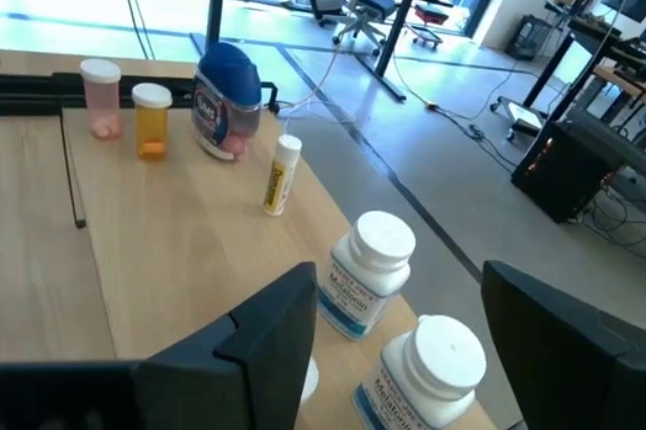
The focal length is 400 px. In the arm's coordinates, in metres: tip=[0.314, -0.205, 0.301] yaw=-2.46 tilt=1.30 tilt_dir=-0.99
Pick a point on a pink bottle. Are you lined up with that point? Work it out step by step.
Pink bottle: at (99, 95)
Where the gripper would land if it went straight down: below the picture
Gap right in the picture ≈ -0.199 m
Gap up in the picture ≈ 0.227 m
Picture right, in the arm's axes = (cos(yaw), sin(yaw)) = (cos(-2.46), sin(-2.46)) = (-0.777, -0.630)
Picture up, in the arm's axes = (-sin(yaw), cos(yaw)) = (0.630, -0.777)
Move = gap right × picture right + gap up × picture up = -0.199 × (-0.777, -0.630) + 0.227 × (0.630, -0.777) = (0.298, -0.051) m
New position = tip + move = (0.314, -0.205) + (0.298, -0.051) = (0.612, -0.256) m
Distance to move = √(0.298² + (-0.051)²) = 0.302 m
Lined up (within 0.02 m)? 0.302 ≥ 0.02, so no
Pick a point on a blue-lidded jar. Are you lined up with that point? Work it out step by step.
Blue-lidded jar: at (227, 99)
Where the gripper would land if it went straight down: below the picture
Gap right in the picture ≈ -0.104 m
Gap up in the picture ≈ 0.235 m
Picture right, in the arm's axes = (cos(yaw), sin(yaw)) = (cos(-2.46), sin(-2.46)) = (-0.777, -0.630)
Picture up, in the arm's axes = (-sin(yaw), cos(yaw)) = (0.630, -0.777)
Move = gap right × picture right + gap up × picture up = -0.104 × (-0.777, -0.630) + 0.235 × (0.630, -0.777) = (0.229, -0.117) m
New position = tip + move = (0.314, -0.205) + (0.229, -0.117) = (0.543, -0.322) m
Distance to move = √(0.229² + (-0.117)²) = 0.257 m
Lined up (within 0.02 m)? 0.257 ≥ 0.02, so no
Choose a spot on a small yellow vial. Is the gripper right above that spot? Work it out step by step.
Small yellow vial: at (152, 125)
Where the gripper would land if it went straight down: below the picture
Gap right in the picture ≈ -0.156 m
Gap up in the picture ≈ 0.220 m
Picture right, in the arm's axes = (cos(yaw), sin(yaw)) = (cos(-2.46), sin(-2.46)) = (-0.777, -0.630)
Picture up, in the arm's axes = (-sin(yaw), cos(yaw)) = (0.630, -0.777)
Move = gap right × picture right + gap up × picture up = -0.156 × (-0.777, -0.630) + 0.220 × (0.630, -0.777) = (0.260, -0.073) m
New position = tip + move = (0.314, -0.205) + (0.260, -0.073) = (0.574, -0.278) m
Distance to move = √(0.260² + (-0.073)²) = 0.270 m
Lined up (within 0.02 m)? 0.270 ≥ 0.02, so no
